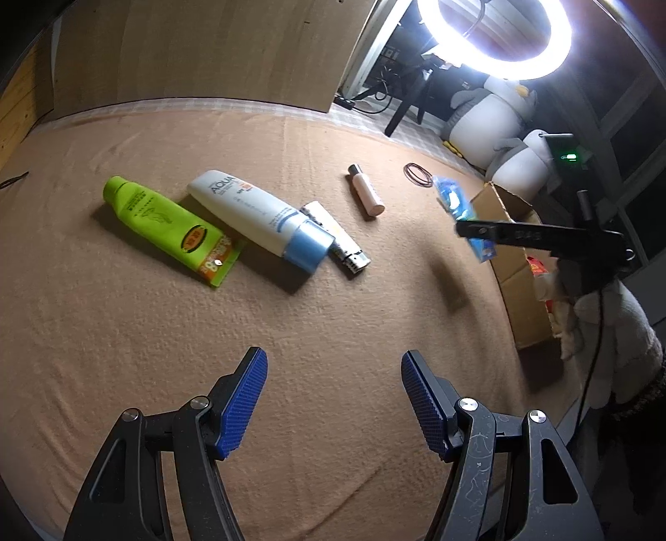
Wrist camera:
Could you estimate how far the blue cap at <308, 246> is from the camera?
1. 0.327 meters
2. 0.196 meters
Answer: 2. 0.196 meters
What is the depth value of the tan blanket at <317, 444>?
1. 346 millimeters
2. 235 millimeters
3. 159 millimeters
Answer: 3. 159 millimeters
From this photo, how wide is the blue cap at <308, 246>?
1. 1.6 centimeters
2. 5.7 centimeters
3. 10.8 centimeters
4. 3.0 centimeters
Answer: 4. 3.0 centimeters
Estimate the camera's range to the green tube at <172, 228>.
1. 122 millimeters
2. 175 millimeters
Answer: 2. 175 millimeters
